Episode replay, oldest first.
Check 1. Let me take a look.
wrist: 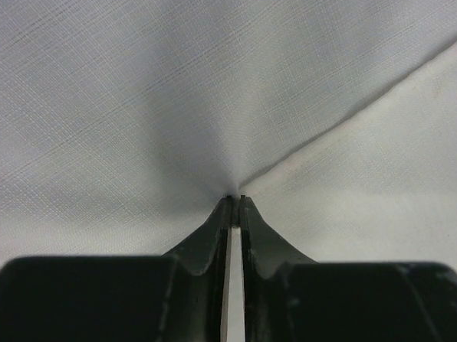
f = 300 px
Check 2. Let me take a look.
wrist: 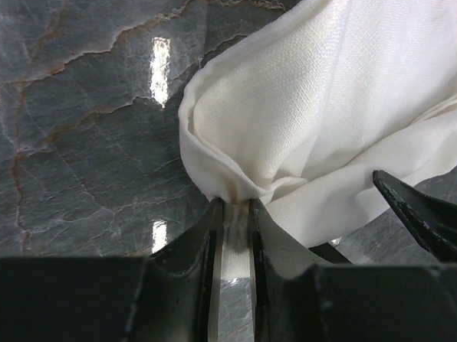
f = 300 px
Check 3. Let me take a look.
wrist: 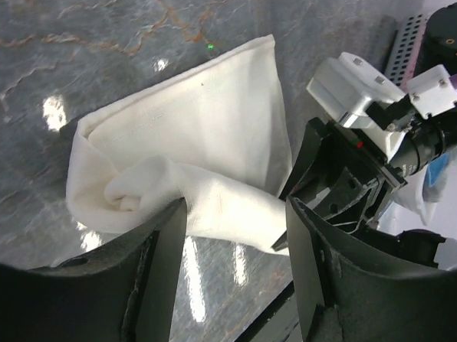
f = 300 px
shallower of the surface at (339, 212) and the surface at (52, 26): the surface at (52, 26)
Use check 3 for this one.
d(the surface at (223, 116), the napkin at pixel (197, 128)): 2.7 cm
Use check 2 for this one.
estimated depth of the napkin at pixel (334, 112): 16.8 cm
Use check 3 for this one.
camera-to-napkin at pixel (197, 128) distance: 21.6 cm
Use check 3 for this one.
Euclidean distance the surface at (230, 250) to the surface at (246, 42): 18.0 cm
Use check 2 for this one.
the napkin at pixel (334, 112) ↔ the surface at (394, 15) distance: 5.9 cm
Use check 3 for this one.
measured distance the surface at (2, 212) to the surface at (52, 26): 8.8 cm
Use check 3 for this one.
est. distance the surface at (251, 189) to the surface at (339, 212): 7.1 cm
